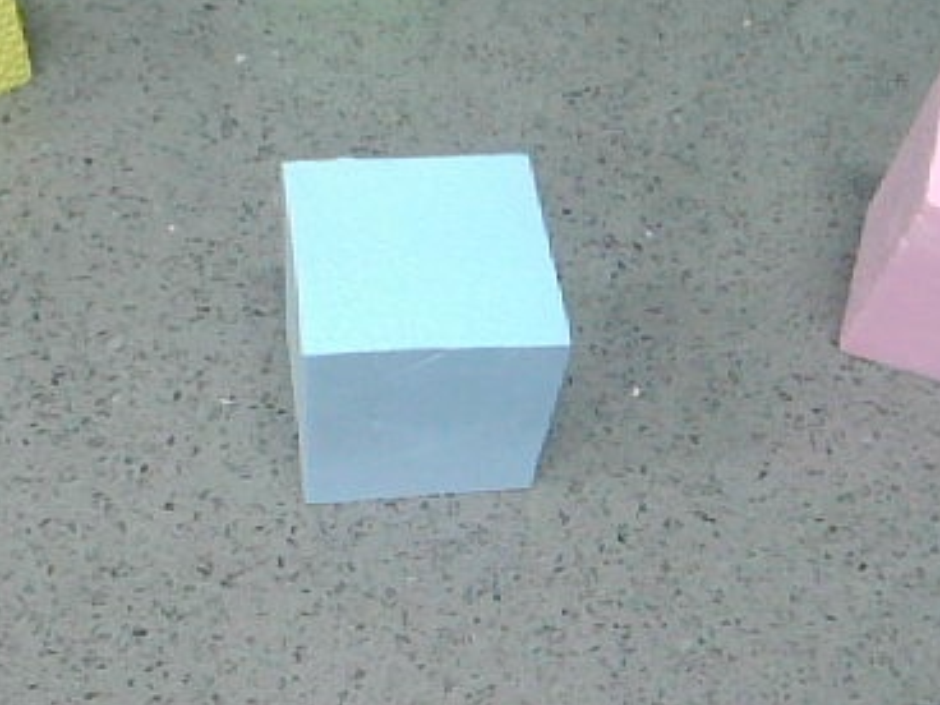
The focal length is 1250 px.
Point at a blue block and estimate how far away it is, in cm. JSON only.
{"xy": [427, 318], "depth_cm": 27.7}
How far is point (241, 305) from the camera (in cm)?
35.1
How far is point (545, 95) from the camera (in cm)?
40.7
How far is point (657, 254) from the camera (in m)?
0.38
